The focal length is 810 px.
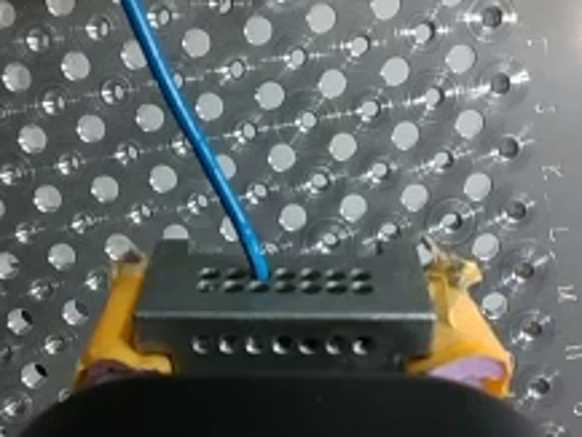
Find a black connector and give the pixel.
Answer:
(280, 304)

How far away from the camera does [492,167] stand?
286 mm

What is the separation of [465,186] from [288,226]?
6.5cm

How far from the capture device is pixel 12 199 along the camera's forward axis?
0.287m

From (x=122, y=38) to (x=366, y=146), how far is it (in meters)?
0.092

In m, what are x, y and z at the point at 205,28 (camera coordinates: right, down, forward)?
(-0.030, -0.067, 0.287)

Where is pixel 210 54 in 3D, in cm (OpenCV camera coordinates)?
(-2.8, -5.8, 28.8)

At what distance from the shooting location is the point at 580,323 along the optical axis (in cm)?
29.1

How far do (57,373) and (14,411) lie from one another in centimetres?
2.2

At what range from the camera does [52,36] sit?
0.910 feet

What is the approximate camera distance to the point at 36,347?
29.3cm

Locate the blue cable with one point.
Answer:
(178, 113)

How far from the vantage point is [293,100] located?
28.9cm

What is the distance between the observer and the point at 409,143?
28.7 cm

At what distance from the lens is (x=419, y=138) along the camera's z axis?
0.942ft

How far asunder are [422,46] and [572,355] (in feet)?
0.406
